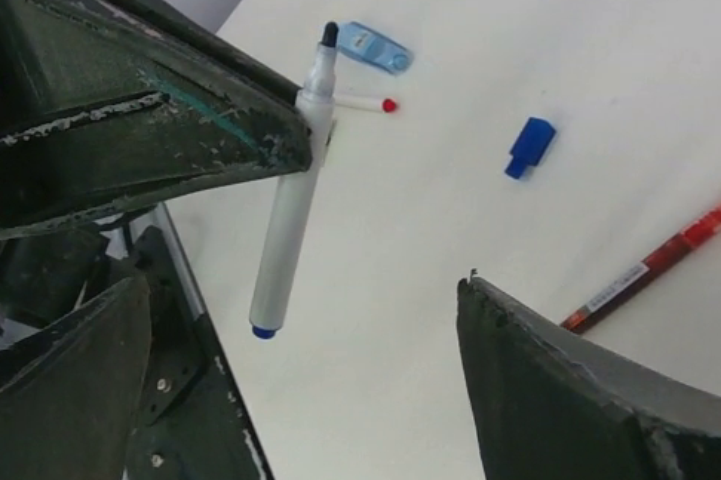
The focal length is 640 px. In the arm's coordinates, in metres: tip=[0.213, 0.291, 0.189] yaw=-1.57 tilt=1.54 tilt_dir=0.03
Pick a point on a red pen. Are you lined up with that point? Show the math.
Red pen: pixel (692, 233)
Going straight down, the gripper lands at: (608, 455)
Gap right in the picture ~ 0.060 m
Gap up in the picture ~ 0.076 m
Picture right, in the arm's axes = (cos(yaw), sin(yaw)) = (cos(-1.57), sin(-1.57)) = (0.001, -1.000)
Picture up, in the arm's axes = (-sin(yaw), cos(yaw)) = (1.000, 0.001)
Move = gap right * picture right + gap up * picture up = 0.060 * (0.001, -1.000) + 0.076 * (1.000, 0.001) = (0.076, -0.060) m
New position = tip + move = (0.213, 0.291) + (0.076, -0.060) = (0.289, 0.231) m
Length of the move = sqrt(0.076**2 + (-0.060)**2) = 0.097 m
Lined up (within 0.02 m)? 0.097 >= 0.02, so no
